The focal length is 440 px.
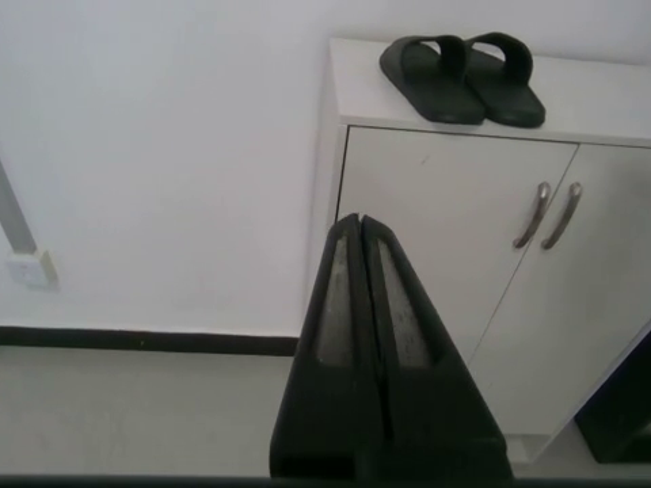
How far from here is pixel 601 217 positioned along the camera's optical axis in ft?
1.14

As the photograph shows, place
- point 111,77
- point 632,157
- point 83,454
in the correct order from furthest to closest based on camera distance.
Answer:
1. point 83,454
2. point 111,77
3. point 632,157

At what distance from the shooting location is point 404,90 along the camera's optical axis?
0.31m

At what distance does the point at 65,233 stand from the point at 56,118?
0.15 m

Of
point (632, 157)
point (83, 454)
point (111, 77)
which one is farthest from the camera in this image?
point (83, 454)

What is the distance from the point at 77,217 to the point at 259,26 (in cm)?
32.0

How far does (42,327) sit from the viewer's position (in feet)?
2.14

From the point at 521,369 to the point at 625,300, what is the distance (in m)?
0.13

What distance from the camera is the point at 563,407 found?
1.728ft

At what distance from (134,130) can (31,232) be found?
210 mm

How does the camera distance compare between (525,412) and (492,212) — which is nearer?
(492,212)

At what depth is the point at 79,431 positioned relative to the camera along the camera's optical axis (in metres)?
0.60

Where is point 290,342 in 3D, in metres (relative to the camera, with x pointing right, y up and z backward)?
(-0.056, -0.156, -0.696)

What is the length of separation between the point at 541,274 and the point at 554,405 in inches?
9.33

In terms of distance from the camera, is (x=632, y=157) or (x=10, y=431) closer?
(x=632, y=157)

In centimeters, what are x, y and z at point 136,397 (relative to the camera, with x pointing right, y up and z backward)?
(-27.9, -22.6, -63.8)

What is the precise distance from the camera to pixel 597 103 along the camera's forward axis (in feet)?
1.14

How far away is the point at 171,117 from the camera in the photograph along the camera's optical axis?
466mm

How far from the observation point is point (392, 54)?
0.33 m

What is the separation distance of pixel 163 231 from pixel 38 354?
12.53 inches

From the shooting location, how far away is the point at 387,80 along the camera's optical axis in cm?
33.5

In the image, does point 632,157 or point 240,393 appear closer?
point 632,157

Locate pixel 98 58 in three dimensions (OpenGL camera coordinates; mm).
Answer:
(-222, 181, -427)
